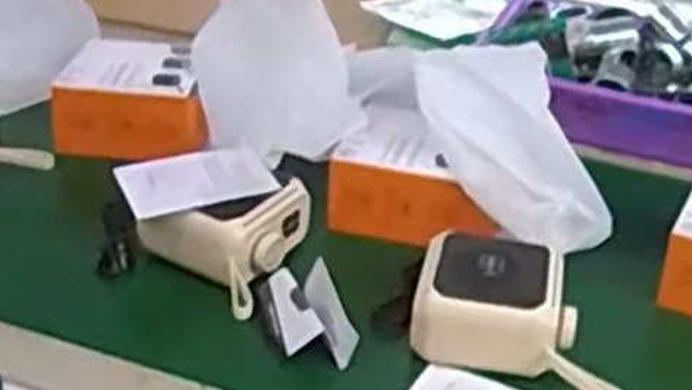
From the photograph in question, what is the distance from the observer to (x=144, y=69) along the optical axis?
2.915 feet

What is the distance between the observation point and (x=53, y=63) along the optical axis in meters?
0.95

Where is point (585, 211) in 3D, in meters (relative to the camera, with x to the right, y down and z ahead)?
(0.176, 0.013, 0.753)

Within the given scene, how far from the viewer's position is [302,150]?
2.674 ft

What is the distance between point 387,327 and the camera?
71.4 cm

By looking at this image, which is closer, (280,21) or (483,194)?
(483,194)

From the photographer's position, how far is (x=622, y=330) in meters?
0.70

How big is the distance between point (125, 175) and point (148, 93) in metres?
0.11

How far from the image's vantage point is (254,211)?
0.73 m

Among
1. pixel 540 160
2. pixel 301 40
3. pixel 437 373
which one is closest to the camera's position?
pixel 437 373

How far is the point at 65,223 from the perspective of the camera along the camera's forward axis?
841 millimetres

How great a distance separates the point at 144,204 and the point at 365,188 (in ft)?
0.53

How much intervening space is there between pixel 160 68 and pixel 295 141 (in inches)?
6.07

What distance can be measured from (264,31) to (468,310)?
1.038ft

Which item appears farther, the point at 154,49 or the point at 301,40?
the point at 154,49

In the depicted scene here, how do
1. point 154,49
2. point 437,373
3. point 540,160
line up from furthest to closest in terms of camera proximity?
point 154,49, point 540,160, point 437,373

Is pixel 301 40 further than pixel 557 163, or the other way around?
pixel 301 40

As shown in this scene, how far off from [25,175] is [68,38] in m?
0.16

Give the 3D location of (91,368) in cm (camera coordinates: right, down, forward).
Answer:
(-15.3, 10.4, 66.6)

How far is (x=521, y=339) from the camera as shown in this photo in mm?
649

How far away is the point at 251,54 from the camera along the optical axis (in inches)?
33.52

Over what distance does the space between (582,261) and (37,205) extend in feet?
1.39

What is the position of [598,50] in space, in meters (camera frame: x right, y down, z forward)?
(0.230, -0.131, 0.922)
